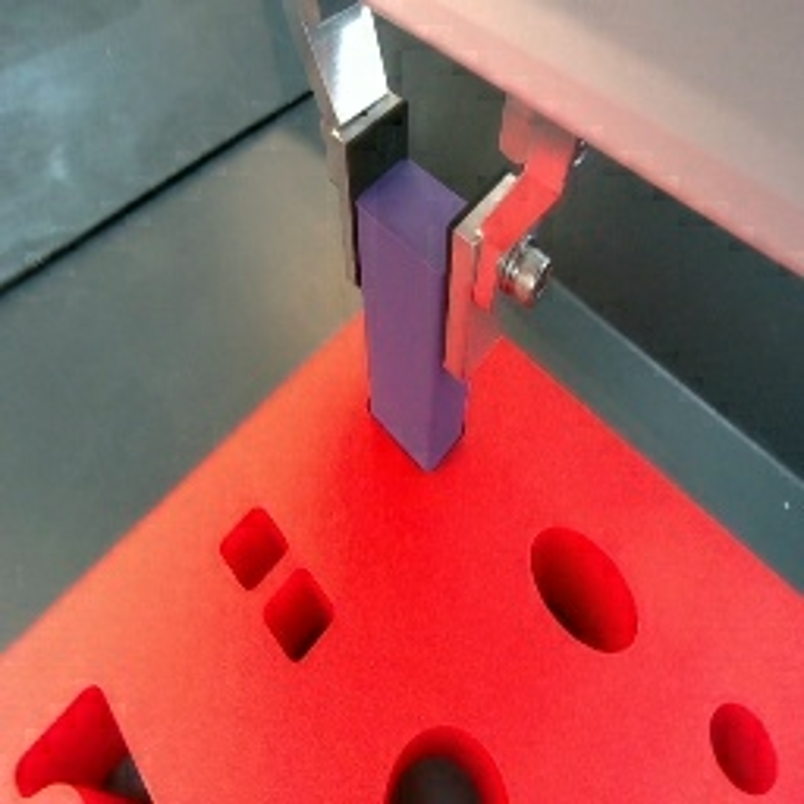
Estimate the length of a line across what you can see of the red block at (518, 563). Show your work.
Real span ≈ 22.2 cm
Opposite edges: (102, 563), (758, 563)
Apparent span = 758 − 102 = 656 px
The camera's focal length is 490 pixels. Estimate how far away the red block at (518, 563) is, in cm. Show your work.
Depth = focal length × real span / apparent span = 490 × 22.2 / 656 = 16.6 cm
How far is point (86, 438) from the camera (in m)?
0.245
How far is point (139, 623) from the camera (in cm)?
15.6
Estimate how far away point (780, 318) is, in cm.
21.8
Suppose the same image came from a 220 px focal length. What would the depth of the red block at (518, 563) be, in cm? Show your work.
Depth = focal length × real span / apparent span = 220 × 22.2 / 656 = 7.4 cm
